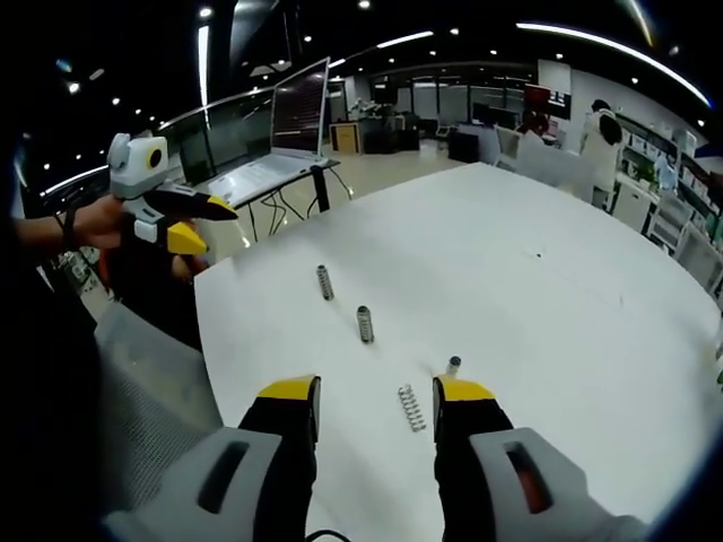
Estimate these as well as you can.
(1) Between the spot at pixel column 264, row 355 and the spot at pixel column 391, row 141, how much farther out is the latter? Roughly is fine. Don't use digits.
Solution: thirteen feet
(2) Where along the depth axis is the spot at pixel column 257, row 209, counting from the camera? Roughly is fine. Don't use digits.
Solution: nine feet
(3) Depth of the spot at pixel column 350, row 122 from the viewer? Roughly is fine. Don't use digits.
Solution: fourteen feet
